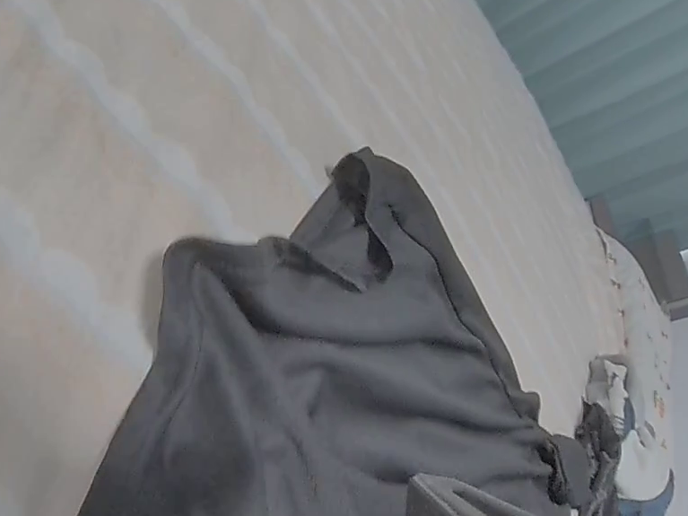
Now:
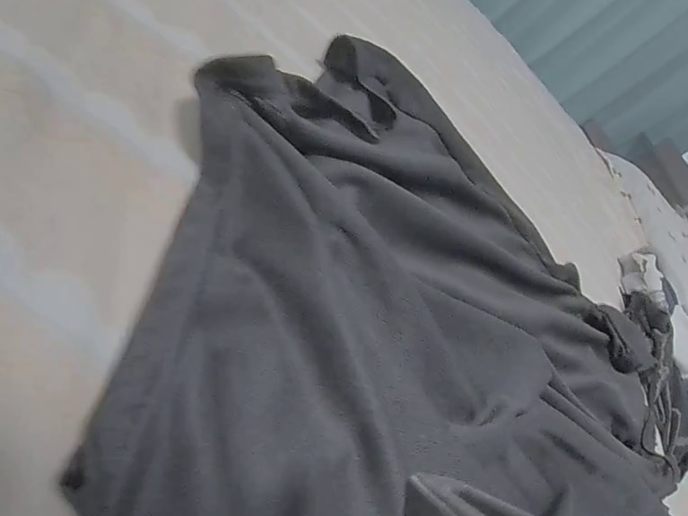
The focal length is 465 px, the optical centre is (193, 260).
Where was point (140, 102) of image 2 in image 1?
[105, 263]
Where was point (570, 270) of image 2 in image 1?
[532, 400]
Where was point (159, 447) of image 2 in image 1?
out of view
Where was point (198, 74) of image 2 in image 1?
[173, 246]
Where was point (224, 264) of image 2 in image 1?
[158, 476]
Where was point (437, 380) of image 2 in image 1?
out of view
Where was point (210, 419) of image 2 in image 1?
out of view
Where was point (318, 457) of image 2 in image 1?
out of view
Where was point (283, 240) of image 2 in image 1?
[222, 455]
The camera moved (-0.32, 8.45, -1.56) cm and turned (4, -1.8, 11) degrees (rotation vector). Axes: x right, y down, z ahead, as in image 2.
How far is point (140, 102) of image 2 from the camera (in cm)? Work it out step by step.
Match in image 1: (105, 263)
Lens distortion: small
Corrected for the turn = (105, 263) rotated by (-4, 1.8, -11) degrees = (125, 311)
Shift in y = 311 − 102 = 209 px
Pixels from centre = 311 − 260 = 51 px
Depth = (focal length × move down − pixels from centre × move ahead) / shift = (465 × 8.45 − 51 × (-1.56)) / 209 = (3929.25 − (-79.56)) / 209 = 4008.81 / 209 = 19.2 cm
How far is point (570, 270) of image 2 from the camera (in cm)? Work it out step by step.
Match in image 1: (532, 400)
Lens distortion: too large to triangulate
Depth ≈ 36.4 cm
